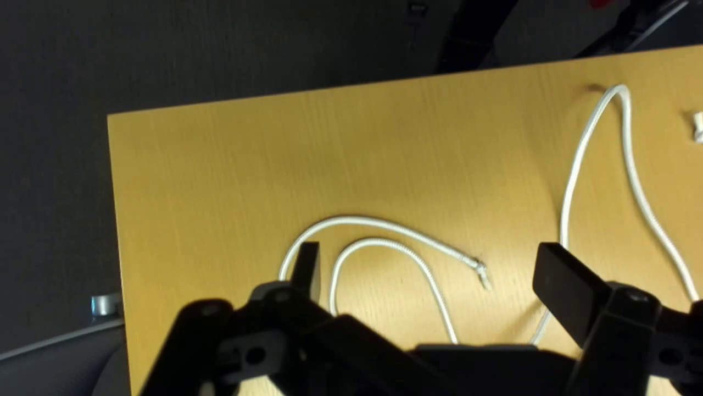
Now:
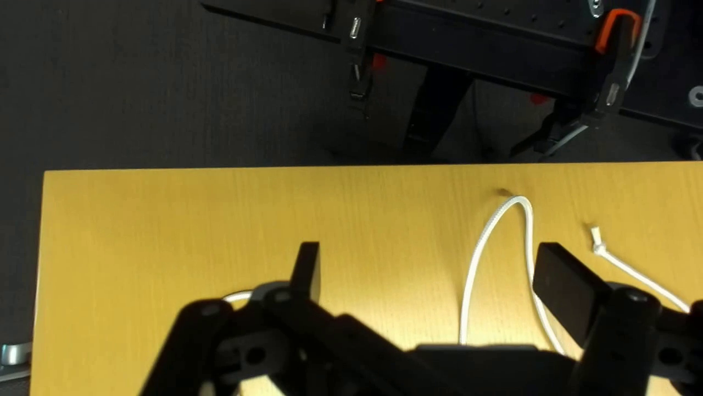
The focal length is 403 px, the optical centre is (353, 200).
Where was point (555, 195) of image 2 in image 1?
[651, 85]
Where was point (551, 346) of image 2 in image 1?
[656, 240]
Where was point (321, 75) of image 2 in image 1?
[325, 29]
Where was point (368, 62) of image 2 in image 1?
out of view
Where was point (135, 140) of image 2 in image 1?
hidden
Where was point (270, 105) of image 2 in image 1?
[276, 66]
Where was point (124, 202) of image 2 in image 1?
[193, 140]
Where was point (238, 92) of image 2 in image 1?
[241, 55]
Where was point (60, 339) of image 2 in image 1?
[146, 286]
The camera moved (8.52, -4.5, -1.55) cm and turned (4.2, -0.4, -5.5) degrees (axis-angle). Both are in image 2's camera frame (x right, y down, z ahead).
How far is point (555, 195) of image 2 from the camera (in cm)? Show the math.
In image 1: (651, 85)
Lens distortion: small
Without the rotation = (651, 85) rotated by (-4.2, 0.4, 5.5) degrees = (659, 144)
Disparity in x = 659 - 555 = 104 px
Pixels from centre = 659 - 353 = 306 px
Depth = (focal length * move right - pixels from centre * move ahead) / disparity = (403 * 8.52 - 306 * (-1.55)) / 104 = (3433.56 - (-474.3)) / 104 = 3907.86 / 104 = 37.6 cm
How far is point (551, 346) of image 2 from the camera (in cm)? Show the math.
In image 1: (656, 240)
Lens distortion: small
Without the rotation = (656, 240) rotated by (-4.2, 0.4, 5.5) degrees = (658, 300)
Disparity in x = 658 - 551 = 107 px
Pixels from centre = 658 - 353 = 305 px
Depth = (focal length * move right - pixels from centre * move ahead) / disparity = (403 * 8.52 - 305 * (-1.55)) / 107 = (3433.56 - (-472.75)) / 107 = 3906.31 / 107 = 36.5 cm
